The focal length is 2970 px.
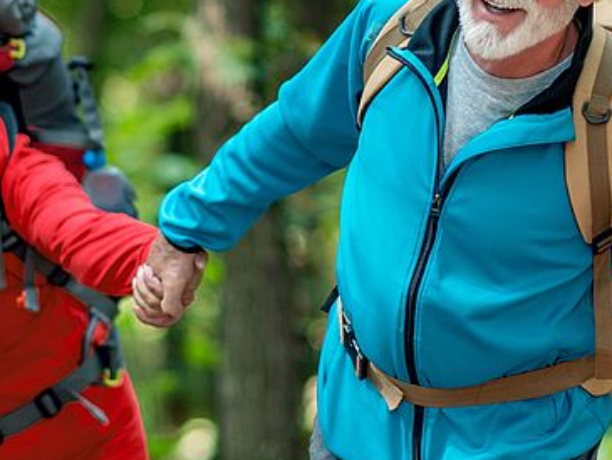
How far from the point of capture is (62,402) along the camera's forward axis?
26.9 ft

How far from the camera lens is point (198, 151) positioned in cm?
1763

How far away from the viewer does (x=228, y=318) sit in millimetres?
17904

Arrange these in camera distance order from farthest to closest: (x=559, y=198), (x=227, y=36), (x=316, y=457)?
(x=227, y=36) → (x=316, y=457) → (x=559, y=198)

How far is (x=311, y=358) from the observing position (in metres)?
20.7

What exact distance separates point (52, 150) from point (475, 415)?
2.56 metres

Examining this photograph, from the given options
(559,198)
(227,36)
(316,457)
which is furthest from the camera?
(227,36)

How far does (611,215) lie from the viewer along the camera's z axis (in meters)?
6.00

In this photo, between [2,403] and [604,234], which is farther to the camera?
[2,403]

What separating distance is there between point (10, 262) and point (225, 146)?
2.97ft

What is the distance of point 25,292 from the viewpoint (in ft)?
25.6

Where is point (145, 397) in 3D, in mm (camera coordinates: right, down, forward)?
(-1226, 1271, 22638)

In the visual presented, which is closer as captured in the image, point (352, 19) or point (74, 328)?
point (352, 19)

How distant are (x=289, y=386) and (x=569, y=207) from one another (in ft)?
39.7

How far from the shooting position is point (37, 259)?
25.7ft

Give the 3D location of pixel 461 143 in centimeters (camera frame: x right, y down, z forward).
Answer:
(32, -18, 618)

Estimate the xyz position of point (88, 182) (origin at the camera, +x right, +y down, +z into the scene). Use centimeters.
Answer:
(-64, -14, 869)

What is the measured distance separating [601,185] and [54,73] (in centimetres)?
301

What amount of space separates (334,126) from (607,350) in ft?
3.48

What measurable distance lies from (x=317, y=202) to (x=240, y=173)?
13826mm

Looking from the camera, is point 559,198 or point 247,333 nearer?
point 559,198

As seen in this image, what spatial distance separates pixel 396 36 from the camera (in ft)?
21.4

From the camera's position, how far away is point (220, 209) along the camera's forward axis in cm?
707
